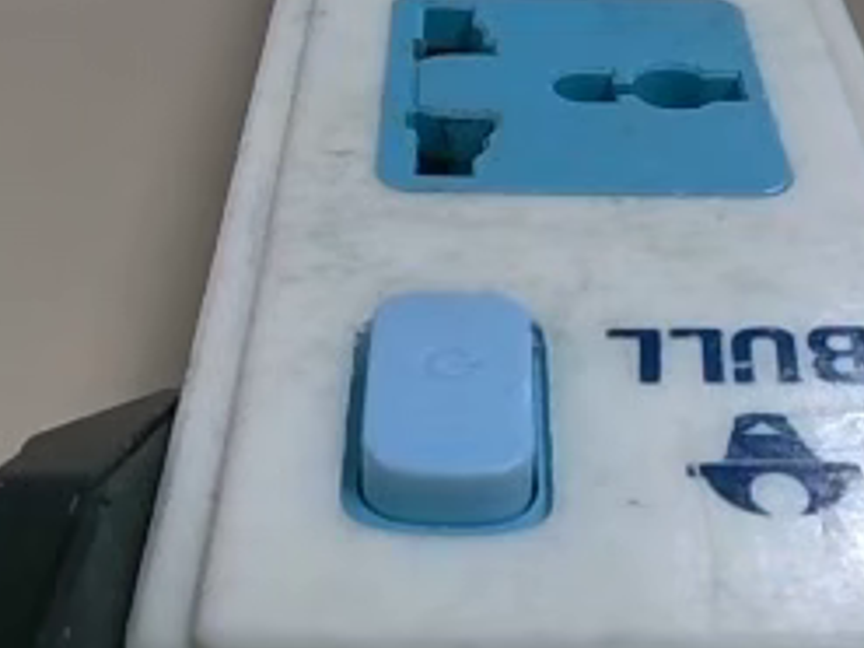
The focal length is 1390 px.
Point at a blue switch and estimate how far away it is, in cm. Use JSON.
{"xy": [452, 408], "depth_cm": 8.4}
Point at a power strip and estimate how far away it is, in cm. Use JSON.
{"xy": [606, 537], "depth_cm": 8.1}
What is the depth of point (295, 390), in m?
0.089
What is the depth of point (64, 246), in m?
0.156
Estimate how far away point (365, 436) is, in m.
0.082
